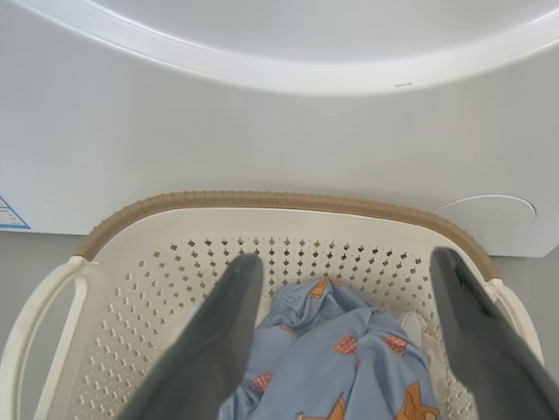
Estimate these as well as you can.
[INFO] camera proximity pixel <539, 80> vs pixel <66, 269>: pixel <539, 80>
[INFO] pixel <400, 360> z distance from camera: 292 mm
[INFO] distance pixel <498, 130> to pixel <111, 29>: 239 mm
[INFO] pixel <111, 29> or pixel <383, 226> in front: pixel <111, 29>
[INFO] pixel <9, 179> observed depth: 350 mm
[INFO] estimated depth of pixel <498, 130>: 264 mm
